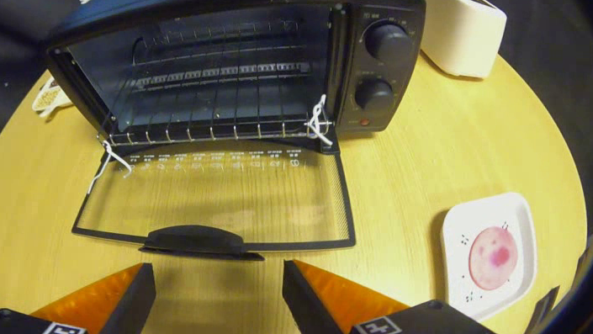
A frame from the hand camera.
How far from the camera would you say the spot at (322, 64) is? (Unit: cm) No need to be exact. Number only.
24

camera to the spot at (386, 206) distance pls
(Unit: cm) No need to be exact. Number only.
27

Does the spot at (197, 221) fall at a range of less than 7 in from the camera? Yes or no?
No

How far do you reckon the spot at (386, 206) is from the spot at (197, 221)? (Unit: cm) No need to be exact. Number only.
19

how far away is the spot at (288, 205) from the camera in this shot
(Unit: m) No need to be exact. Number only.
0.27

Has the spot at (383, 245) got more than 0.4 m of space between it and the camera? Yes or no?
No

